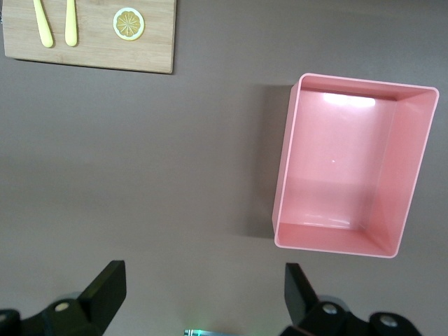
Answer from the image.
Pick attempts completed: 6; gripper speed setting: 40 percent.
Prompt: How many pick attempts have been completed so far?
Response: 6 pick attempts have been completed so far.

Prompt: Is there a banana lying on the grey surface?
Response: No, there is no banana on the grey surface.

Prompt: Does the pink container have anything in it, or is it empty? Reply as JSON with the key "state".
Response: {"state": "empty"}

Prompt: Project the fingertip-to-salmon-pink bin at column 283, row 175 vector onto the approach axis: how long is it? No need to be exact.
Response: about 35 centimeters

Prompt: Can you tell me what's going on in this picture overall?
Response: A grey surface is seen from above, with a pink rectangular container on the right and part of a light wooden board at the top left. Two black gripper fingers reach in from the bottom, and a sliver of something teal shows at the lower edge.

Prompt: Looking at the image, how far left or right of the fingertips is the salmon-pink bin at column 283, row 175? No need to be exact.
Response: 12 centimeters to the right

